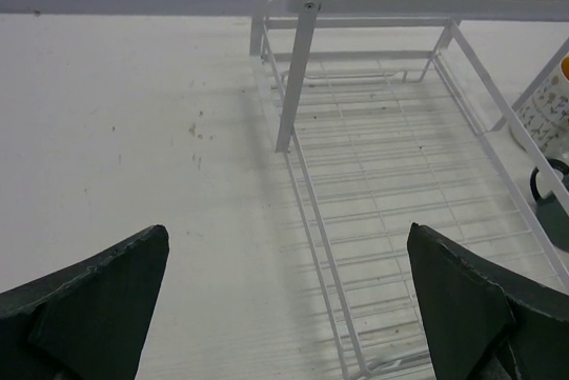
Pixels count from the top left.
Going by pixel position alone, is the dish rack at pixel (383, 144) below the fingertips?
No.

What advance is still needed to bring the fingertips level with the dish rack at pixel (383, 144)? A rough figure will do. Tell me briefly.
328 mm along the approach axis.

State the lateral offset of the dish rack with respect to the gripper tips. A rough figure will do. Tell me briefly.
Roughly 113 mm to the right.

